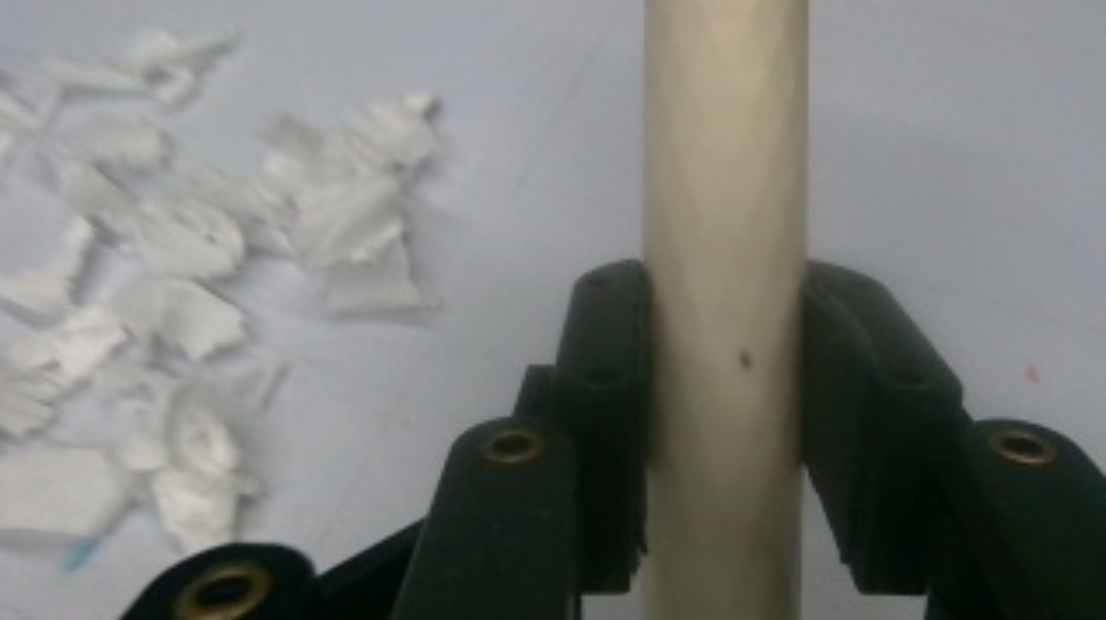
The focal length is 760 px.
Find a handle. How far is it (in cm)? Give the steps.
Position in the image: (722, 236)
Endpoints: (656, 320), (799, 320)
Size in pixels = 799 - 656 = 143 px
Actual size ≈ 1.8 cm
Depth = focal length · actual size / size in pixels = 760 · 1.8 / 143 = 9.6 cm
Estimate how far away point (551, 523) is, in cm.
6.4
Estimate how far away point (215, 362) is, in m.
0.18
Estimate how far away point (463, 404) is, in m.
0.17
